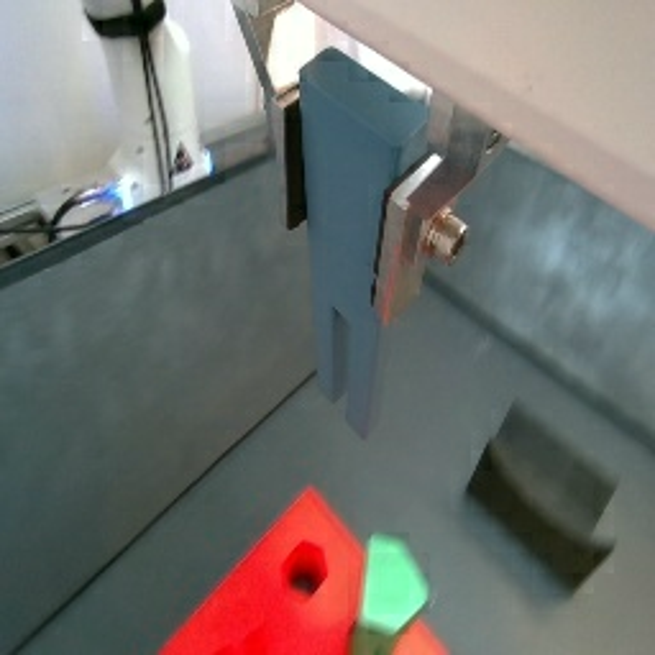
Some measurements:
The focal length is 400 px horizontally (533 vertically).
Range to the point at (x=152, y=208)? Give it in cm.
43.1 cm
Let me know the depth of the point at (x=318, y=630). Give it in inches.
12.3 in
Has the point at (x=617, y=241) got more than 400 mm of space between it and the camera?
Yes
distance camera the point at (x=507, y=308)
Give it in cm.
60.0 cm
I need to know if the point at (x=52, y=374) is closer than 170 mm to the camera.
No
